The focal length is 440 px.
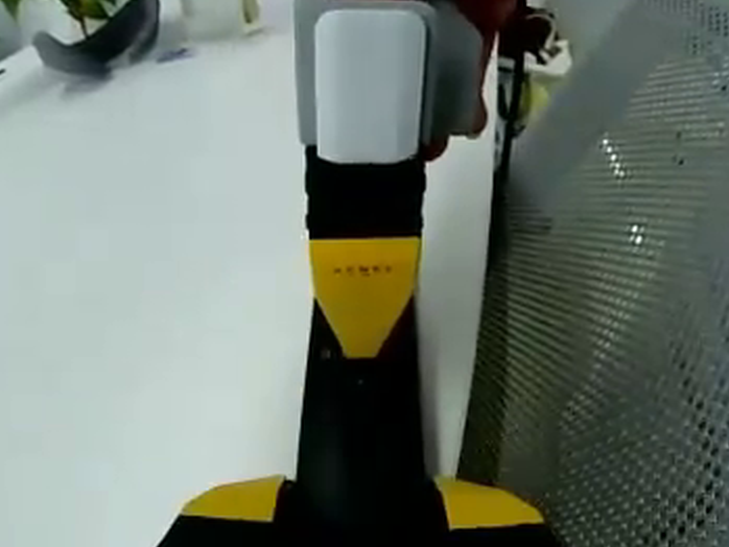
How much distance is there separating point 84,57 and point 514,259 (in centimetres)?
48.8

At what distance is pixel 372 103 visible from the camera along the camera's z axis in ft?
0.25

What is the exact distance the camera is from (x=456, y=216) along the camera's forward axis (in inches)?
8.48

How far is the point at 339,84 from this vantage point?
7.3 centimetres

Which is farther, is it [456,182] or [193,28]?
[193,28]

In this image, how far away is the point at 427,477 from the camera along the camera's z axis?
120mm

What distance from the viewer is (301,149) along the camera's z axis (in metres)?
0.27

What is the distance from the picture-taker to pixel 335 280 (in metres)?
0.11

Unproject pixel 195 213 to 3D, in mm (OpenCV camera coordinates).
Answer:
(-92, -32, 228)

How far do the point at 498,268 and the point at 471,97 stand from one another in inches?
4.88

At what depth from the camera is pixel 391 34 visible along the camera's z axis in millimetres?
67

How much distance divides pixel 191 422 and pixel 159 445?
0.01 meters

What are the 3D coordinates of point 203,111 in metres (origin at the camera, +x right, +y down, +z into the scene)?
(-0.130, -0.130, 0.324)

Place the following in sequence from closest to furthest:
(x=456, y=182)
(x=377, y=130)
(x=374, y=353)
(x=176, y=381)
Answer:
(x=377, y=130), (x=374, y=353), (x=176, y=381), (x=456, y=182)

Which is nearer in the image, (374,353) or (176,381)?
(374,353)

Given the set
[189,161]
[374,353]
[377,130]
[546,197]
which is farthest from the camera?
[189,161]

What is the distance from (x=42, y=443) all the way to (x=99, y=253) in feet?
0.36

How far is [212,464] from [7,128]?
476 millimetres

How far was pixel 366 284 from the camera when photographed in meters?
0.11

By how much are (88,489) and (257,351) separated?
86mm

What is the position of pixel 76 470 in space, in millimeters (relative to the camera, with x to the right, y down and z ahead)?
(-105, 73, 125)

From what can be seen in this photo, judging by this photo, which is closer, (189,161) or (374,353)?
(374,353)

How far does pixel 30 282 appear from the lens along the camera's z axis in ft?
0.63
